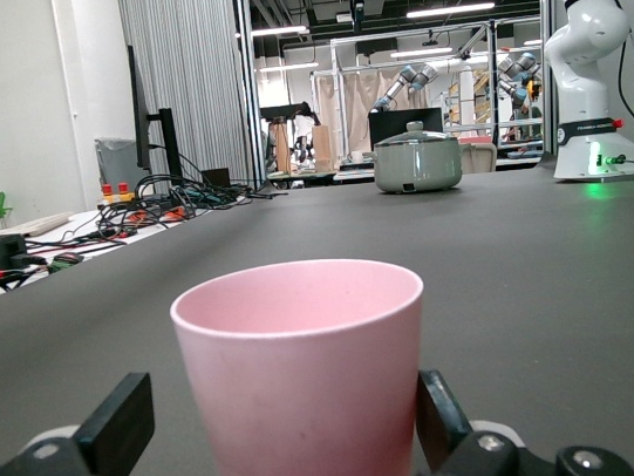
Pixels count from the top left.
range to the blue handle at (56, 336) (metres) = Not in the image.
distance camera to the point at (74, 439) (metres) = 0.115
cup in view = Yes.
